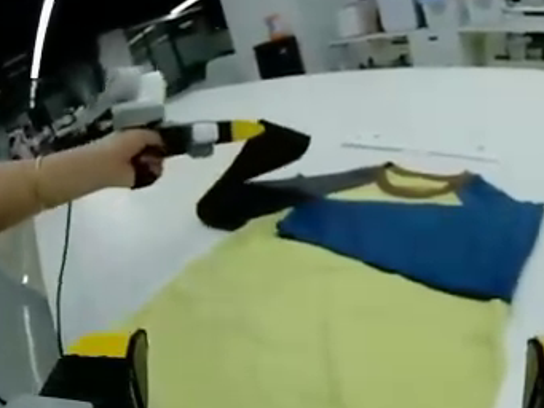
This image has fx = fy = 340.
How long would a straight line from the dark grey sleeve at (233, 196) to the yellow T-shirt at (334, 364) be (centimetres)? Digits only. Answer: 31.6
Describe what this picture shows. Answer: A yellow top with one blue sleeve and one dark sleeve lies on a white table while a hand holds a yellow-tipped gripper device beside it.
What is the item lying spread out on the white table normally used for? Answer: It is clothing, worn to cover the upper body.
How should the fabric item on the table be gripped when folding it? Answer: Pinch the cloth gently near an edge and move it slowly so it doesn't bunch up or stretch.
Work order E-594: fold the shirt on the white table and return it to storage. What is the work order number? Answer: The work order number is E-594.
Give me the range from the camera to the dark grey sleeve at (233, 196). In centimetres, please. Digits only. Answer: 50.9
